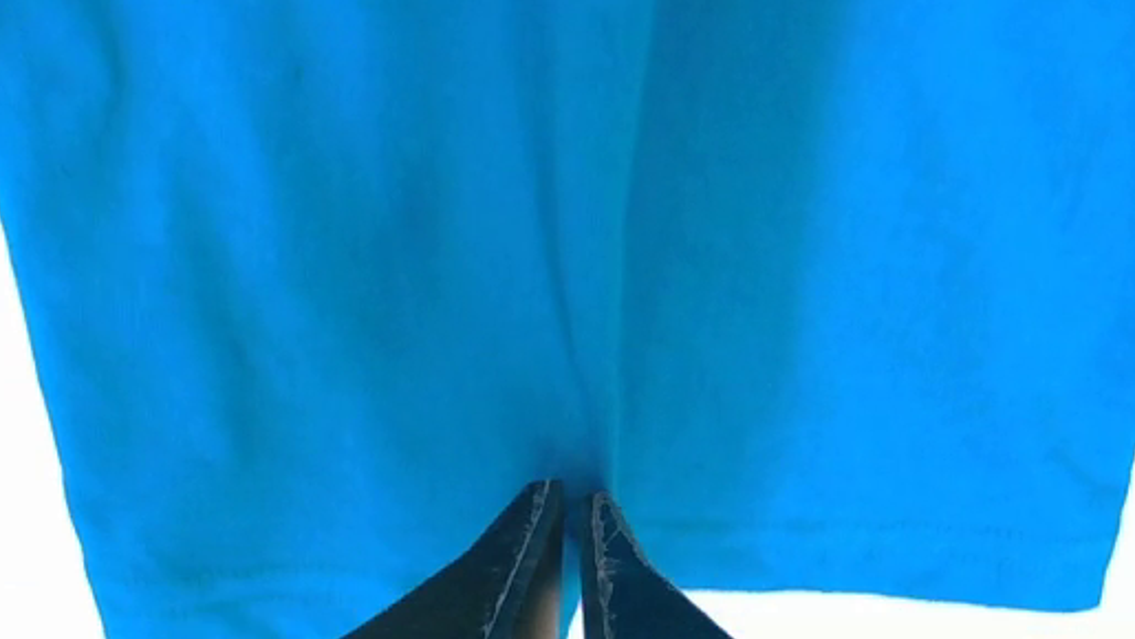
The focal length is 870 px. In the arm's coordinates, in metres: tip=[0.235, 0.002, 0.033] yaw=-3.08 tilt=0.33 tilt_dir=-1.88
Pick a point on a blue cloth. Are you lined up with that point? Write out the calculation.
Blue cloth: at (787, 212)
Where the gripper would land: (563, 458)
Gap right in the picture ≈ 0.040 m
Gap up in the picture ≈ 0.044 m
Picture right, in the arm's axes = (cos(yaw), sin(yaw)) = (cos(-3.08), sin(-3.08)) = (-0.998, -0.062)
Picture up, in the arm's axes = (-sin(yaw), cos(yaw)) = (0.062, -0.998)
Move = gap right * picture right + gap up * picture up = 0.040 * (-0.998, -0.062) + 0.044 * (0.062, -0.998) = (-0.037, -0.046) m
Goal = tip + move = (0.235, 0.002) + (-0.037, -0.046) = (0.198, -0.044) m
Length of the move = sqrt((-0.037)^2 + (-0.046)^2) = 0.059 m
Lined up (within 0.02 m)? 0.059 >= 0.02, so no
